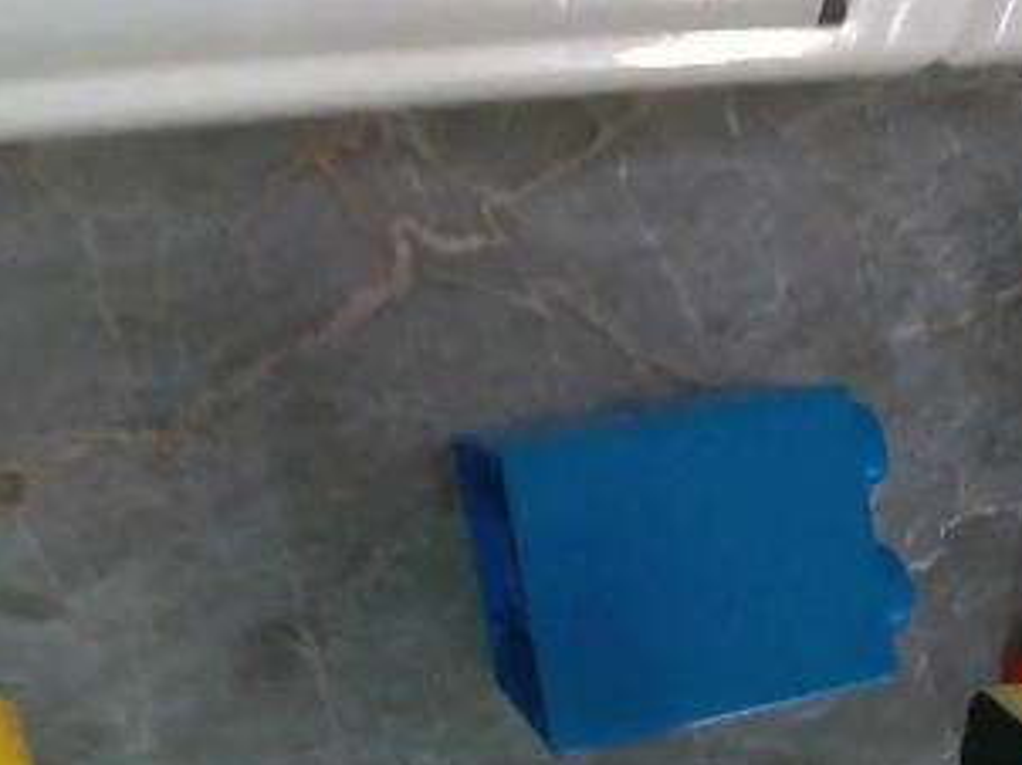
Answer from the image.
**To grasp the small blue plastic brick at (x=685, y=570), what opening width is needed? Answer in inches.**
That'd be about 1.3 in.

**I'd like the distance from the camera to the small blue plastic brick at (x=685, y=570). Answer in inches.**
5.4 in, roughly.

